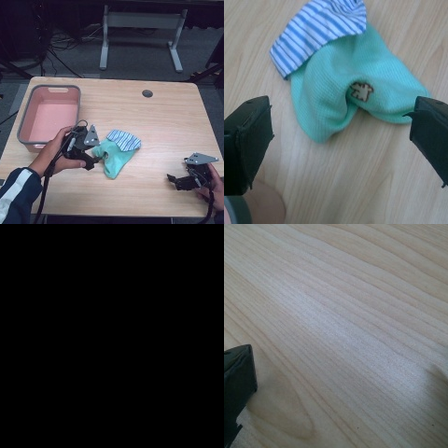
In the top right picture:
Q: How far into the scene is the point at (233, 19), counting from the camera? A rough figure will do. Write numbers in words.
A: twenty-nine centimetres
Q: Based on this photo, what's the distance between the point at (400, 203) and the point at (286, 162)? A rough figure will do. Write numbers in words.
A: twelve centimetres
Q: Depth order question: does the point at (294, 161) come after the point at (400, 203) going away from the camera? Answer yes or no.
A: yes
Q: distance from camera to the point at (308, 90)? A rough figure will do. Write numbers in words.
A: eighteen centimetres
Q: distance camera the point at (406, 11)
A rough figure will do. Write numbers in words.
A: twenty-four centimetres
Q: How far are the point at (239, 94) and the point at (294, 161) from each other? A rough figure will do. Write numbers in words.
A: twelve centimetres
